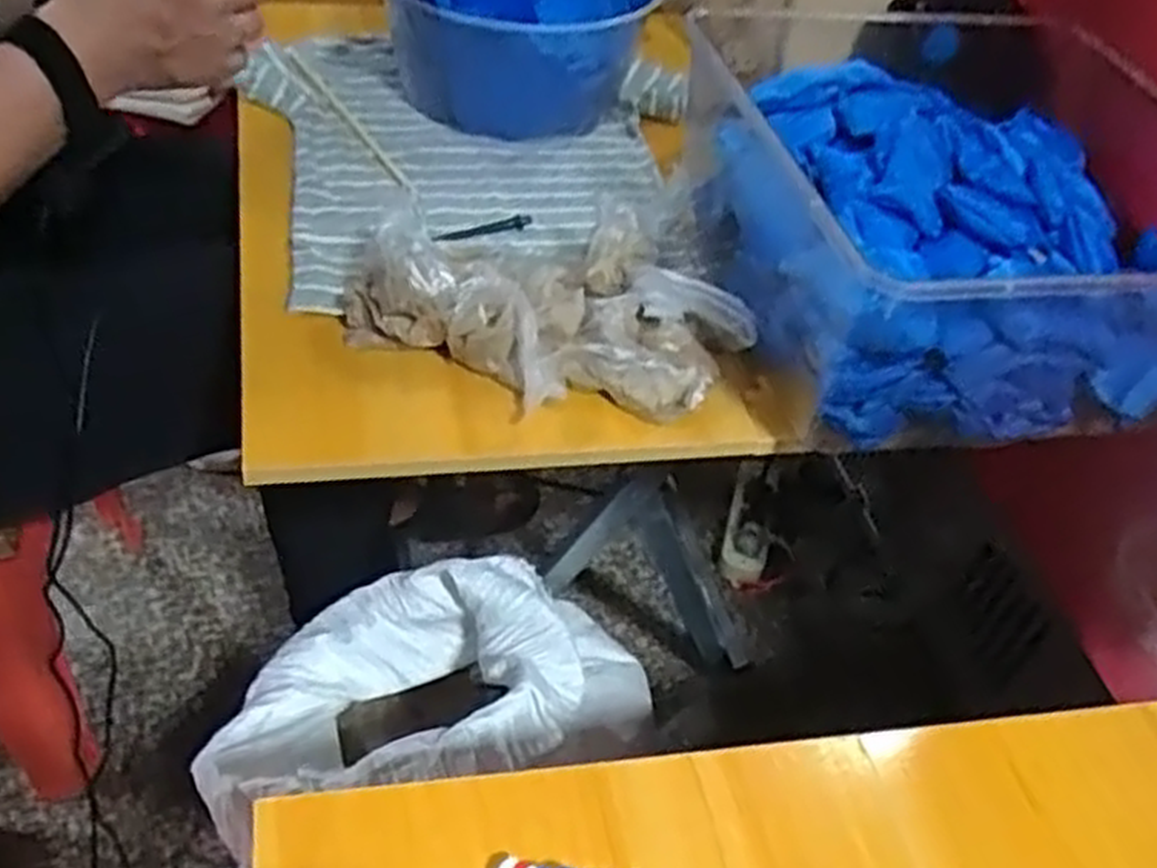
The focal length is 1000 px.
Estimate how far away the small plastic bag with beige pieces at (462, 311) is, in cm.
63.5
